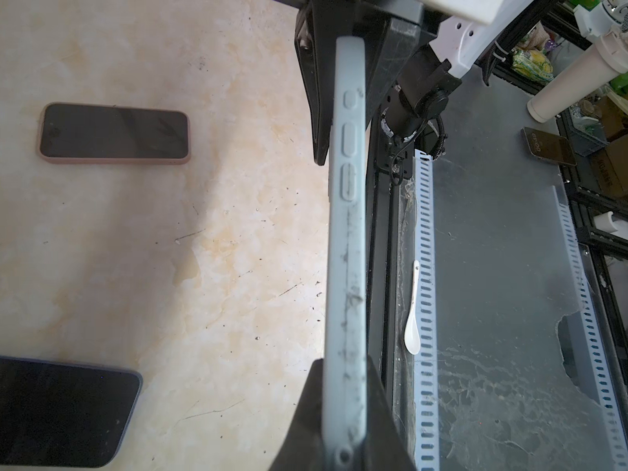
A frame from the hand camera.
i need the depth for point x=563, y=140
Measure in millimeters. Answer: 603 mm.
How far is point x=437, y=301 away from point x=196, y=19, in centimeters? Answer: 57.9 cm.
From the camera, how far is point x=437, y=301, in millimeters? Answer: 394 mm.
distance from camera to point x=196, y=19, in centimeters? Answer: 44.3 cm.
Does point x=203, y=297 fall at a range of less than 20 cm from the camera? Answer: Nope.
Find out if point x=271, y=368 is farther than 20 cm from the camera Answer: Yep.
